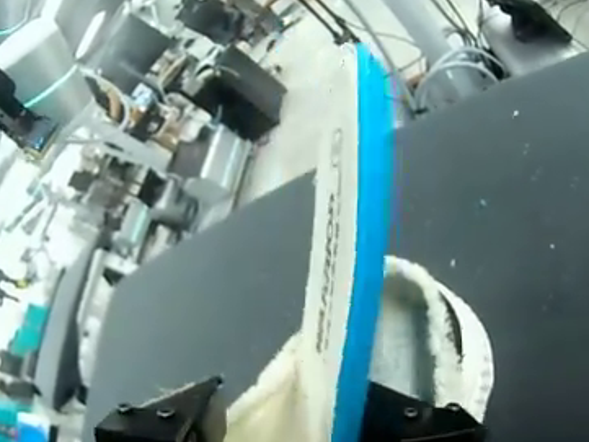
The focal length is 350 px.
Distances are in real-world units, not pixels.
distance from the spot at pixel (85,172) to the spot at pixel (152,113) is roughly 1.71 m
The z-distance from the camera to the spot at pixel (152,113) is 2.13 m.
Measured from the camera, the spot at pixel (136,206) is 3.02 m away.
